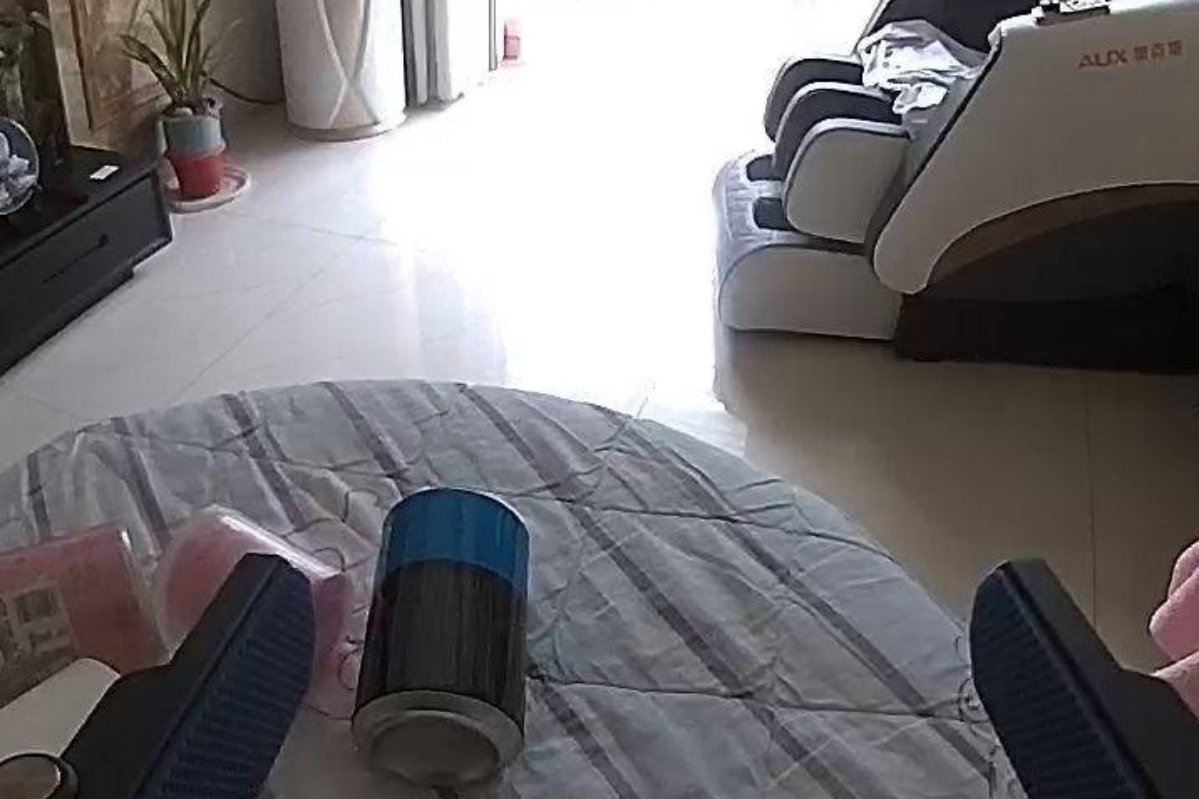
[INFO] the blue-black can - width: 2 inches
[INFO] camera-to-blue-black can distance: 13 inches
